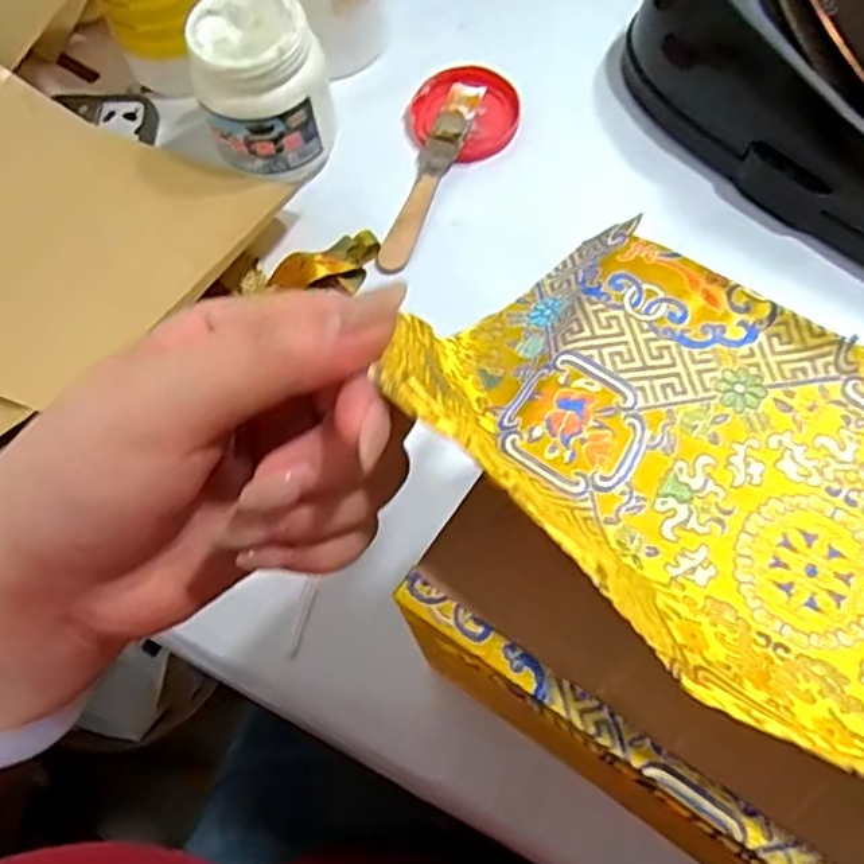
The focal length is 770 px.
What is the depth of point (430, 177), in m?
0.476
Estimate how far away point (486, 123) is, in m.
0.497
